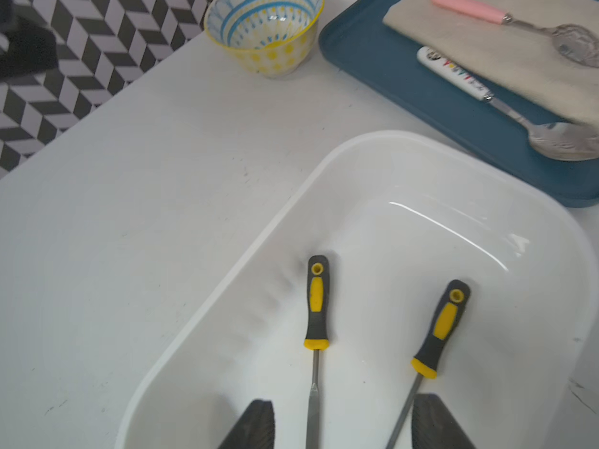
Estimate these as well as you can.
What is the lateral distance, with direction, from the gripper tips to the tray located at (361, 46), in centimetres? right: 4.2 centimetres
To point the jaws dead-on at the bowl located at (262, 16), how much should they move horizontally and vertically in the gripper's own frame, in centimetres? left: 6.9 centimetres / up: 11.9 centimetres
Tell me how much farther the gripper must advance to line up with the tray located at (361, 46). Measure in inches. 12.5 inches
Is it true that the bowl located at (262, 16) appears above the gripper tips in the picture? yes
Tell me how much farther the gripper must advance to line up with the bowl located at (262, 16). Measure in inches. 14.7 inches
